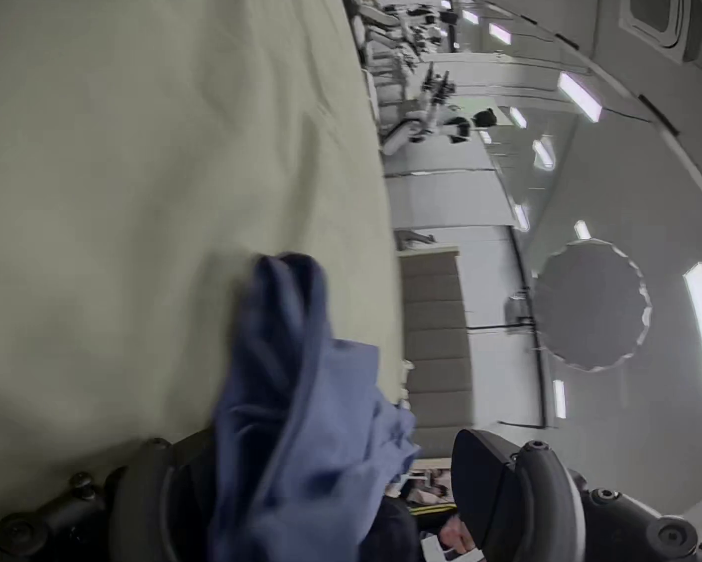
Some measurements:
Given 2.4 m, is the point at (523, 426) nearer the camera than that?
no
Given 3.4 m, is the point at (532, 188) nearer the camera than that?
no
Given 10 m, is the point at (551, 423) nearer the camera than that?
yes
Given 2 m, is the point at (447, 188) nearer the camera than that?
no
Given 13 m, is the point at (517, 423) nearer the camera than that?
yes
